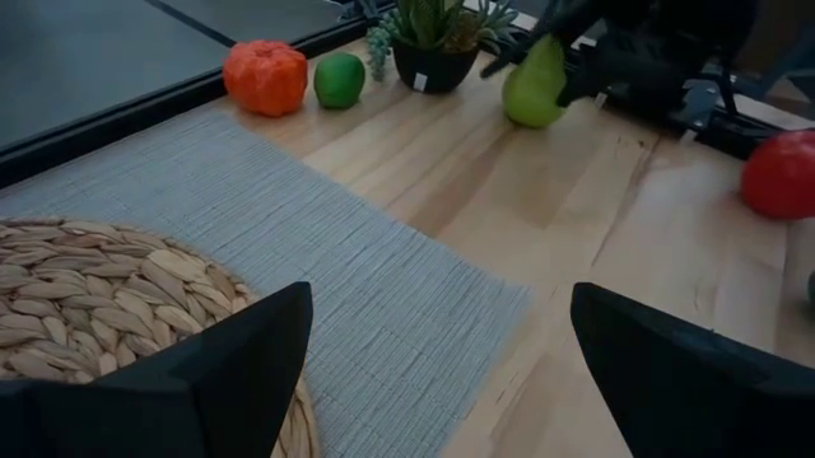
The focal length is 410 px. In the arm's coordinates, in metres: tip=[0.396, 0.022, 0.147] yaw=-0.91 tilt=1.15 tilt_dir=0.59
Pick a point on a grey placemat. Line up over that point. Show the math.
Grey placemat: at (194, 182)
Where the gripper would land: below the image
Offset right in the image ~ -0.168 m
Offset up in the image ~ 0.203 m
Image right, in the arm's axes = (cos(yaw), sin(yaw)) = (cos(-0.91), sin(-0.91)) = (0.614, -0.790)
Image up, in the arm's axes = (-sin(yaw), cos(yaw)) = (0.790, 0.614)
Move = offset right * image right + offset up * image up = -0.168 * (0.614, -0.790) + 0.203 * (0.790, 0.614) = (0.057, 0.257) m
Target = tip + move = (0.396, 0.022) + (0.057, 0.257) = (0.453, 0.279) m
Length of the move = sqrt(0.057**2 + 0.257**2) = 0.263 m
Already lined up (within 0.02 m)? 0.263 >= 0.02, so no
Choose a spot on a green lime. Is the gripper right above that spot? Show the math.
Green lime: at (340, 69)
Where the gripper would land: below the image
Offset right in the image ~ -0.068 m
Offset up in the image ~ 0.341 m
Image right, in the arm's axes = (cos(yaw), sin(yaw)) = (cos(-0.91), sin(-0.91)) = (0.614, -0.790)
Image up, in the arm's axes = (-sin(yaw), cos(yaw)) = (0.790, 0.614)
Move = offset right * image right + offset up * image up = -0.068 * (0.614, -0.790) + 0.341 * (0.790, 0.614) = (0.228, 0.263) m
Target = tip + move = (0.396, 0.022) + (0.228, 0.263) = (0.624, 0.285) m
Length of the move = sqrt(0.228**2 + 0.263**2) = 0.348 m
Lined up (within 0.02 m)? 0.348 >= 0.02, so no
